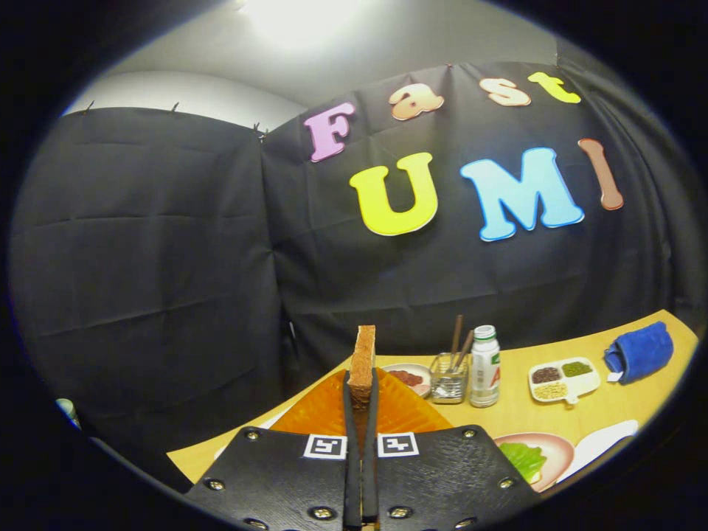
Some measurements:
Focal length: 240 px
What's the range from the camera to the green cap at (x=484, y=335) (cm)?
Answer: Roughly 35.9 centimetres.
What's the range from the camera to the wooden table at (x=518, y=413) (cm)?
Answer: Roughly 28.7 centimetres.
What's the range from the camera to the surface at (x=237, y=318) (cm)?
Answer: Roughly 89.9 centimetres.
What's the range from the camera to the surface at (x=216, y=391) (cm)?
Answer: Roughly 70.6 centimetres.
